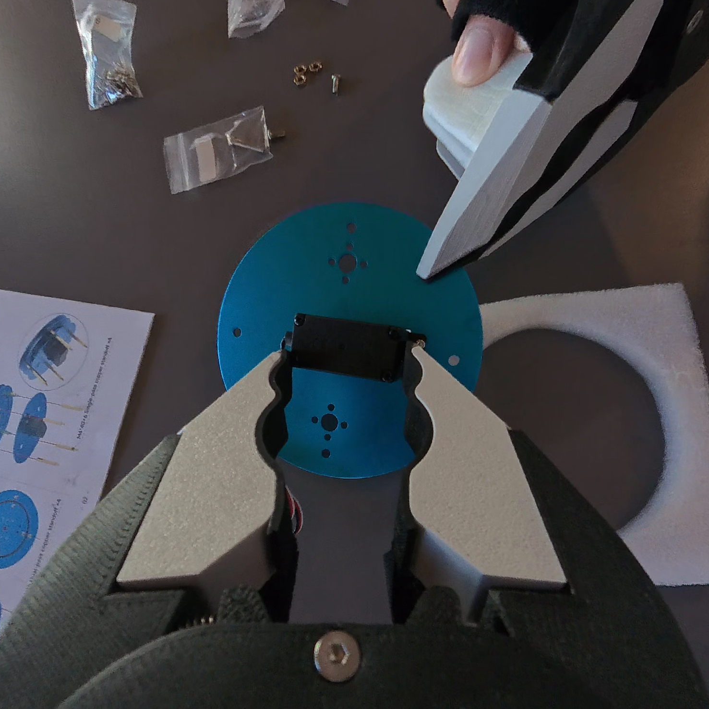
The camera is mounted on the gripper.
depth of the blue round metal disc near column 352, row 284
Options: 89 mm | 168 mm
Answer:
168 mm
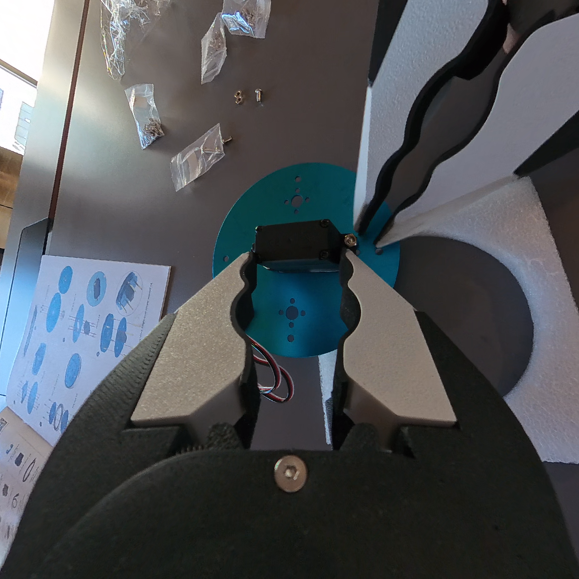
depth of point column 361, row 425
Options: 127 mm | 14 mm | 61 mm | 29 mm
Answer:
61 mm
